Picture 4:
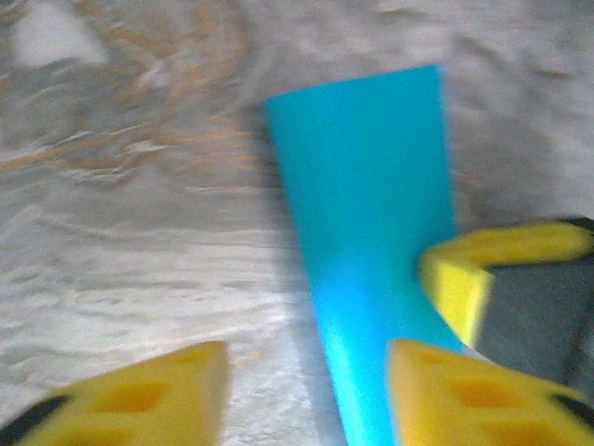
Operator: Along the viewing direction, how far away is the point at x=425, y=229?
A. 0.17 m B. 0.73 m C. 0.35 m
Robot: A
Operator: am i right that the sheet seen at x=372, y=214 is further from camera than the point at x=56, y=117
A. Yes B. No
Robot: A
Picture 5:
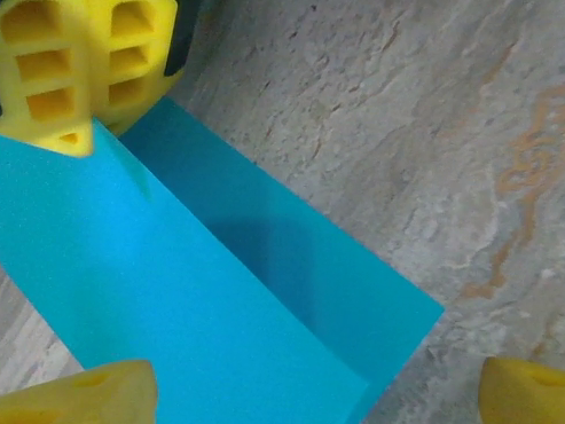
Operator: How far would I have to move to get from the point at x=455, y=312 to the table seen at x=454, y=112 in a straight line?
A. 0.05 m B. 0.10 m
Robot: A
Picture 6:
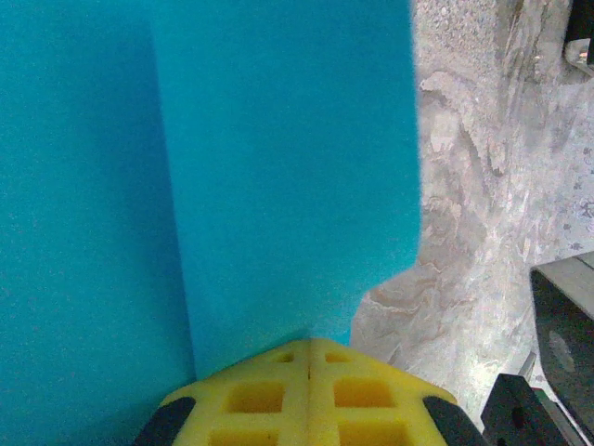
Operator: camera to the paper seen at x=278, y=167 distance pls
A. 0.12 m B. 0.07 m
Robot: B
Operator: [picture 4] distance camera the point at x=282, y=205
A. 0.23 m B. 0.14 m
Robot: B
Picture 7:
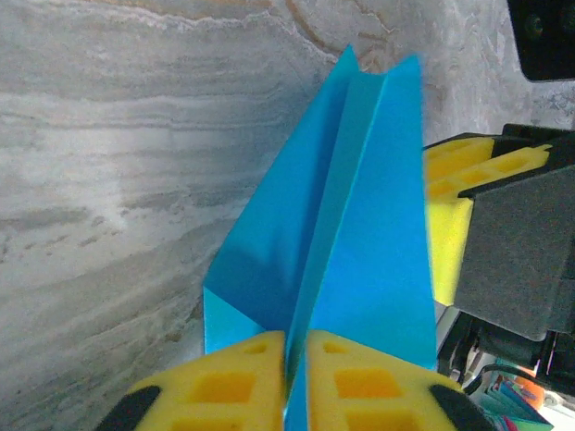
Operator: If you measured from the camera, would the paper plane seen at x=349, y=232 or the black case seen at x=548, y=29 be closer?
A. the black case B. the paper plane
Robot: B
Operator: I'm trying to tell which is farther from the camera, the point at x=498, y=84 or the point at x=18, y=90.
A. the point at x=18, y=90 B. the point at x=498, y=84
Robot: B
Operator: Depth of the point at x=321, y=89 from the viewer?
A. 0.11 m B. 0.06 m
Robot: A
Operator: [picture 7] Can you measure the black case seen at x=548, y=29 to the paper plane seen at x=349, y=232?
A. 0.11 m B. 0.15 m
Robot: A
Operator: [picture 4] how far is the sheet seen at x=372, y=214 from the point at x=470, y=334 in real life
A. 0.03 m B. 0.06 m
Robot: B
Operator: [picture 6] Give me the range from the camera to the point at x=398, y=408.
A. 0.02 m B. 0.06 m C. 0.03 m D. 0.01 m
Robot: B
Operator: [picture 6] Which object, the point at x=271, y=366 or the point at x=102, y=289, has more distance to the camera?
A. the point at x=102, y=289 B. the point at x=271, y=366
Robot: B
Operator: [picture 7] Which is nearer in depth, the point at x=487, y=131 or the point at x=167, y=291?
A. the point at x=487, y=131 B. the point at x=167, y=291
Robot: B
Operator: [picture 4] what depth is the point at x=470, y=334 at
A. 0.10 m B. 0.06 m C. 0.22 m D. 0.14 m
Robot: D
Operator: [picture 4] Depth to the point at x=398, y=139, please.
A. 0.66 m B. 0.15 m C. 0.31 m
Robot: B
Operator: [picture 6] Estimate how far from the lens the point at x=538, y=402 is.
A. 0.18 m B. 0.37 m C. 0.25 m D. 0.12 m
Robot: D
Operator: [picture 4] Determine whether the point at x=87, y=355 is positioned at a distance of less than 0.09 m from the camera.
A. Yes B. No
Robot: B
